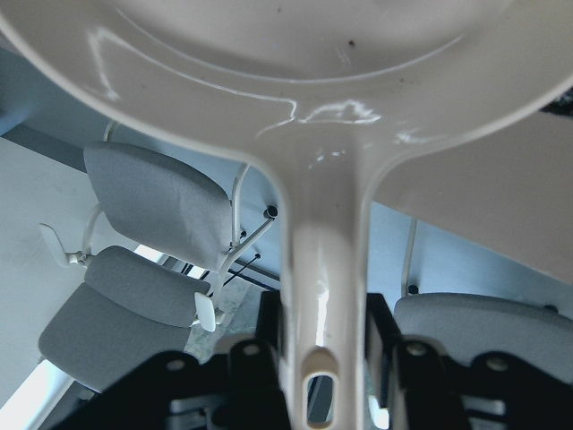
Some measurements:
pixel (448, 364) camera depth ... 9.8 cm.
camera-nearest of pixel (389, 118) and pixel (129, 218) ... Pixel (389, 118).
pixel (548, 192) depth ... 33.8 cm.
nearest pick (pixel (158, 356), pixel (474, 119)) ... Pixel (158, 356).
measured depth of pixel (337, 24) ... 15.7 cm.
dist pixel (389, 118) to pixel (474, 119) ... 2.9 cm.
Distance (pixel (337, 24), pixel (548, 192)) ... 27.0 cm.
